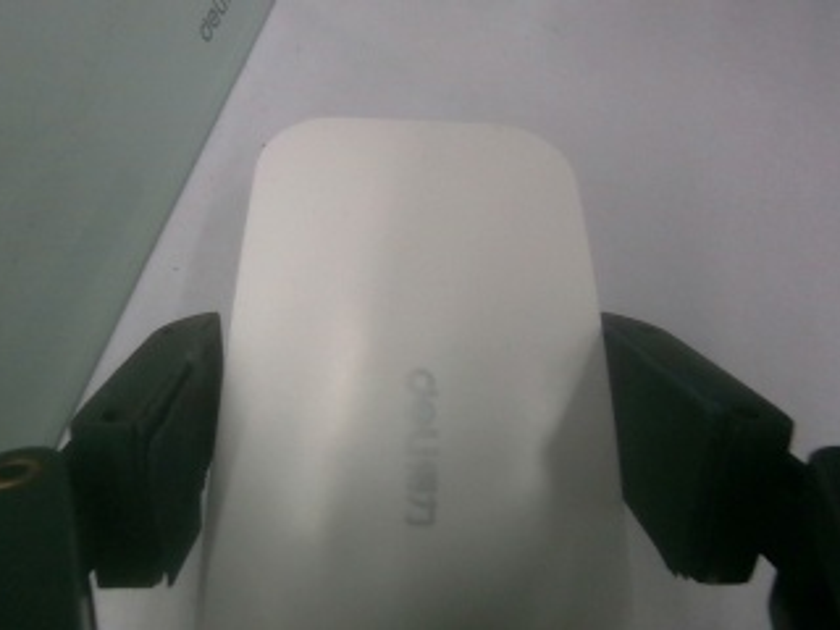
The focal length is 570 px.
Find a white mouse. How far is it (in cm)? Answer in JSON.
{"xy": [418, 507], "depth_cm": 8.1}
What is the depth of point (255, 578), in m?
0.077
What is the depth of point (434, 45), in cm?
15.3
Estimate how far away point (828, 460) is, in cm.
6.3
